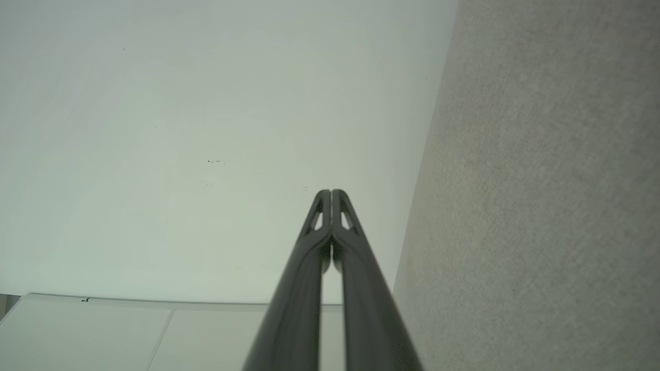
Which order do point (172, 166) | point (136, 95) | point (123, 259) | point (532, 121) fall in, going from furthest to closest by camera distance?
1. point (123, 259)
2. point (172, 166)
3. point (136, 95)
4. point (532, 121)

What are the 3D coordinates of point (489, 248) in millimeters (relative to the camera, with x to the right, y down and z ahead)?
(145, 60, 225)

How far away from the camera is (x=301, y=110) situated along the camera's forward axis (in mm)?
609

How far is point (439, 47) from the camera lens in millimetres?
518

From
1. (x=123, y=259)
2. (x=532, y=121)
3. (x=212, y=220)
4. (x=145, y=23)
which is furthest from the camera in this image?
(x=123, y=259)

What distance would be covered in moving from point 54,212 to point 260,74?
0.914 m

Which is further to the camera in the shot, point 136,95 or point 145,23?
point 136,95

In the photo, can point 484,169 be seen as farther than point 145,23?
No

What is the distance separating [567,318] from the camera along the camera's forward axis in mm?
150

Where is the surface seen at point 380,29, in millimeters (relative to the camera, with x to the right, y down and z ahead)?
(103, -310, 504)

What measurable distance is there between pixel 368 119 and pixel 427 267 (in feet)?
1.229

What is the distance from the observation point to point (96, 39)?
525mm

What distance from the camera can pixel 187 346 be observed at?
841 mm

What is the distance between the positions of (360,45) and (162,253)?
0.979 metres

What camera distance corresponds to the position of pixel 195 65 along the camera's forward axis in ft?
1.826

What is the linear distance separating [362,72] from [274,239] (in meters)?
0.607

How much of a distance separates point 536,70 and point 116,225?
3.759 feet

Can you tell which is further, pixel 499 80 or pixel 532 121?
pixel 499 80

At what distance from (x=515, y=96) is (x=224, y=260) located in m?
0.995

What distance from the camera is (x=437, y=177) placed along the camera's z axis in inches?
13.40

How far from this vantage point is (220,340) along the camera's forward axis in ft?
2.843

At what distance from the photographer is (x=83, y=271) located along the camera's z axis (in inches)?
40.41

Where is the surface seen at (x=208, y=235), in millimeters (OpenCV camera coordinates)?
(-420, 184, 867)
